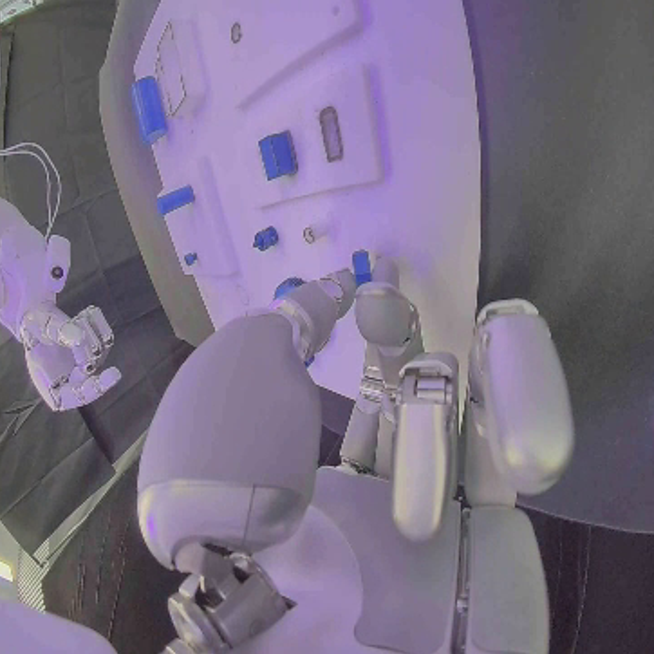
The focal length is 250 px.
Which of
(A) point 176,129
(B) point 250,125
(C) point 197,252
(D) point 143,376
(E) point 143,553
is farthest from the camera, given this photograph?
(D) point 143,376

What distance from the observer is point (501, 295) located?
0.379ft

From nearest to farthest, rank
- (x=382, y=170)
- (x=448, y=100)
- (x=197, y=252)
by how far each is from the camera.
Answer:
(x=448, y=100)
(x=382, y=170)
(x=197, y=252)

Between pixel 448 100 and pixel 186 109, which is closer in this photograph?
pixel 448 100

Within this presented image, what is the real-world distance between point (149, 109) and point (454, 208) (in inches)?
12.59

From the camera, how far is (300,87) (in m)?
0.122

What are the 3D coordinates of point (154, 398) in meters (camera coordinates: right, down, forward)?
(-0.932, 0.305, 1.103)

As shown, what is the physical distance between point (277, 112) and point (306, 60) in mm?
34

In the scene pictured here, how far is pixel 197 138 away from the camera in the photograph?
19.8 cm

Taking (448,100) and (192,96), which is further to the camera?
(192,96)

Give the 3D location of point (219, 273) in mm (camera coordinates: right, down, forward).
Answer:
(-126, -50, 267)

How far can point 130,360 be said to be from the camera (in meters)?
0.956

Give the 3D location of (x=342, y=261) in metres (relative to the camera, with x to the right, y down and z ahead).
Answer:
(0.011, -0.037, 0.169)

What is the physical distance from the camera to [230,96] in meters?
0.152

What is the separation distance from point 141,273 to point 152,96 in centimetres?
99.5

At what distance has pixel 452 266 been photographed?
4.81 inches

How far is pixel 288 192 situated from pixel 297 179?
0.013 meters

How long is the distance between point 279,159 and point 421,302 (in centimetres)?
11.3

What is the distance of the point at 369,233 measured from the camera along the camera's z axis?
0.478 ft

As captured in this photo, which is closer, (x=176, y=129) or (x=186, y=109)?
(x=186, y=109)

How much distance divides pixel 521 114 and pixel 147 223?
60.3cm

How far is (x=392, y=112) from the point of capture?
103 millimetres

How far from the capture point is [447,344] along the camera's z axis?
0.145 metres
